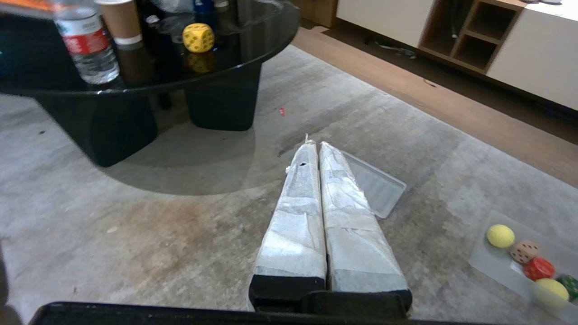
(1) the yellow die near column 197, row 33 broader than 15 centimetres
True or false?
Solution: false
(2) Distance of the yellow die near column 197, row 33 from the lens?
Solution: ~25.7 inches
